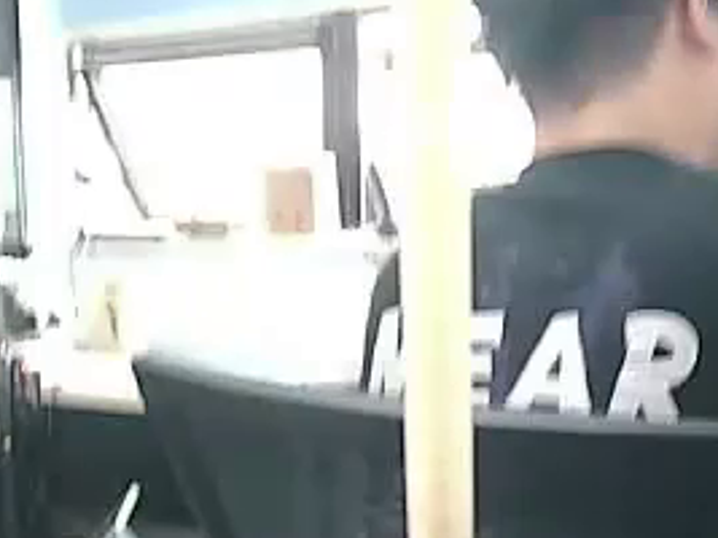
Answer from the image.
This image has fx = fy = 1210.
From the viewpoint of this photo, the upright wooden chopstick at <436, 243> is 12.7 centimetres away.
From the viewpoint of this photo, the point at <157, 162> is 277.0 centimetres away.
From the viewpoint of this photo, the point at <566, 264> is 76.9 centimetres away.
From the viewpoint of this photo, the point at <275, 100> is 261.0 centimetres away.
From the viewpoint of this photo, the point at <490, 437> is 66.0 centimetres away.
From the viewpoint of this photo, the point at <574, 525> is 65.3 centimetres away.
